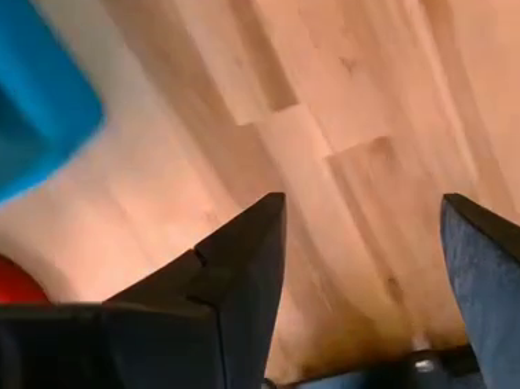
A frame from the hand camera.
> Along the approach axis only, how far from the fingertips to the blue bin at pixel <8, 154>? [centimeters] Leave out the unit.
19.3
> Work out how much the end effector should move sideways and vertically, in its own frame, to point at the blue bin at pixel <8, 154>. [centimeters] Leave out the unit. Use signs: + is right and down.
(-23.5, 5.7)
